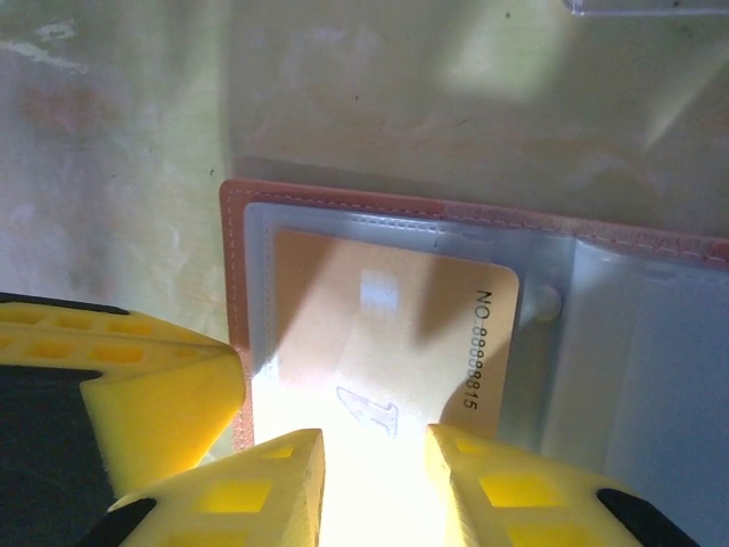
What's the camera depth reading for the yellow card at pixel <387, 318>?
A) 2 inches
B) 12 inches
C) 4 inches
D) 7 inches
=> C
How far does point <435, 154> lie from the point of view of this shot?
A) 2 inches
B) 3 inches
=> B
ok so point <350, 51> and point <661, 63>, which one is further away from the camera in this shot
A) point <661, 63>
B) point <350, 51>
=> B
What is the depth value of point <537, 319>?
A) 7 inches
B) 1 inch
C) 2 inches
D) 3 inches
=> D
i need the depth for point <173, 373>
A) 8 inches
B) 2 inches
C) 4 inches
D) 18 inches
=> C
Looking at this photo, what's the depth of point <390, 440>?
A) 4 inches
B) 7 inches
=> A
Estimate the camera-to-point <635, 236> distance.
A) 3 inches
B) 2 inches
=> A
